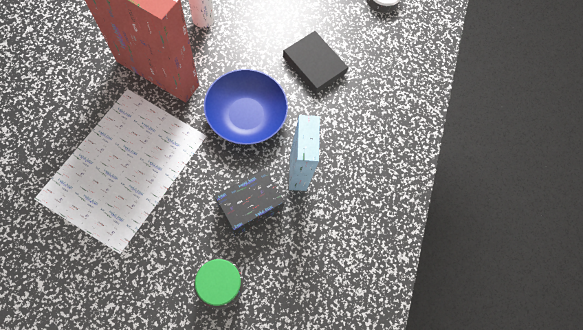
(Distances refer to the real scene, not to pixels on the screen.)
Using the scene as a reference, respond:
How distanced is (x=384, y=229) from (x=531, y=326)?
118.4cm

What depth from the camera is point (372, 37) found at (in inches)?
42.60

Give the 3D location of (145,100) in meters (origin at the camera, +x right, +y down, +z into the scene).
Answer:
(-0.323, -0.143, 0.974)

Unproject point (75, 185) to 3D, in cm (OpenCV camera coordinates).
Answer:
(-44.0, 4.1, 89.8)

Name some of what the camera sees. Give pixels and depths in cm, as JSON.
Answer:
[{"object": "box", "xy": [304, 152], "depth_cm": 76.5}, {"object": "bowl", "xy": [245, 106], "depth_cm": 98.5}]

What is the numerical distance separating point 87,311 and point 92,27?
63.1cm

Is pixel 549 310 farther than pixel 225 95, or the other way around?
pixel 549 310

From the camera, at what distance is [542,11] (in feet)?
7.35

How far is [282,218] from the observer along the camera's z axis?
0.91 metres

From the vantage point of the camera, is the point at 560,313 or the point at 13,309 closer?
the point at 13,309

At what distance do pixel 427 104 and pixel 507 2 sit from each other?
1.59 meters

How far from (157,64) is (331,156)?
41.0cm

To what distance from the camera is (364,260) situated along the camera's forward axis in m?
0.90

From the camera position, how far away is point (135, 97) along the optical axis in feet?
3.19

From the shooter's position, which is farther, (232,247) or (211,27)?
(211,27)

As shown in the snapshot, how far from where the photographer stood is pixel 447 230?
1.81 meters

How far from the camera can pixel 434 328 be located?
1.68 m

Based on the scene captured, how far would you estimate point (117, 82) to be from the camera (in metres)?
0.98
